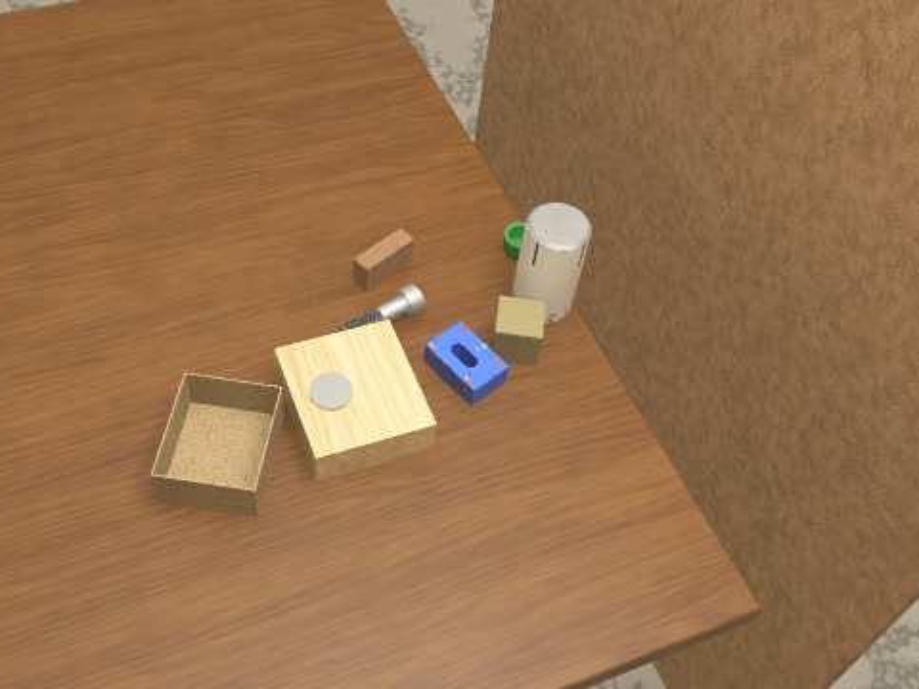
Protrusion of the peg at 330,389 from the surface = 0.7 cm
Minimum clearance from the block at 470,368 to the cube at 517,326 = 0.6 cm
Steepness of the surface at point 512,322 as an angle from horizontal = 1°
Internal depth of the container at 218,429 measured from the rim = 4.8 cm
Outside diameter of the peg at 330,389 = 4.1 cm
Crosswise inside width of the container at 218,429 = 9.0 cm
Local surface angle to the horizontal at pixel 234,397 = 90°
